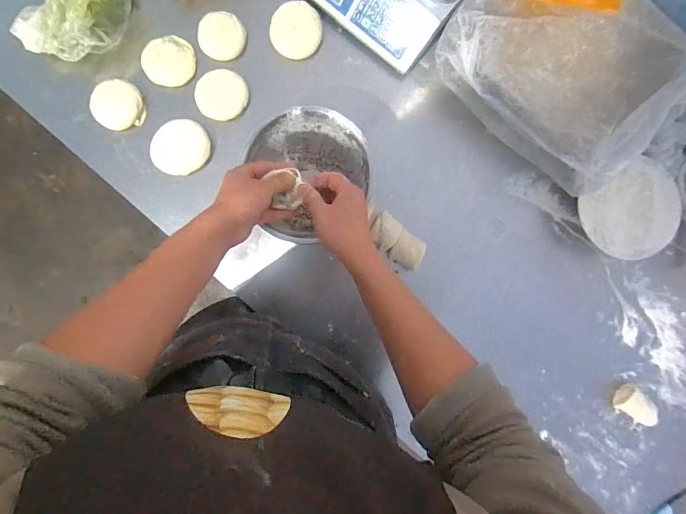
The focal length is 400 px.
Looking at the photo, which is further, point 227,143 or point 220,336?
point 227,143

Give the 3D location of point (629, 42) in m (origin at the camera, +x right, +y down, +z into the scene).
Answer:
(0.456, -0.342, 0.606)

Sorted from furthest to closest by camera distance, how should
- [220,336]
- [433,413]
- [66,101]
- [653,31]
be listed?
[66,101], [653,31], [220,336], [433,413]

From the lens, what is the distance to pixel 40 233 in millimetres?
1489

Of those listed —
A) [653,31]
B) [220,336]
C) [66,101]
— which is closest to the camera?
[220,336]

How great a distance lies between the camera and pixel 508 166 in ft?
2.297

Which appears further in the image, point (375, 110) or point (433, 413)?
point (375, 110)

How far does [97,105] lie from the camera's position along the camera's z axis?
65.5 cm

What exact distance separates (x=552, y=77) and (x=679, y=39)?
0.664ft

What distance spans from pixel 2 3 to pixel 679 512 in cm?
146.2

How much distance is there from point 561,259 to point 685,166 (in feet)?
0.793

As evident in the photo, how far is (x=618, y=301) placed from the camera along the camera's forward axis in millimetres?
727

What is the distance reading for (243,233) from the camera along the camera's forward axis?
0.511 metres

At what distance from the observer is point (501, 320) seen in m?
0.730

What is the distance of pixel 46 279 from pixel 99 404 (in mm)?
1481

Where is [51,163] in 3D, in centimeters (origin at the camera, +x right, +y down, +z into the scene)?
(-107.4, -34.9, 146.2)

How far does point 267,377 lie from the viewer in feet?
1.396

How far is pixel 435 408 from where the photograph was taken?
1.397ft

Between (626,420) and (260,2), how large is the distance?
0.975m

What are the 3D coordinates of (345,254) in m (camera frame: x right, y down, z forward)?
(0.004, -0.005, 0.515)

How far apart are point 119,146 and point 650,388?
1027 mm

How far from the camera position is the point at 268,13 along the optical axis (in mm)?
656

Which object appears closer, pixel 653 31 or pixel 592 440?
pixel 653 31
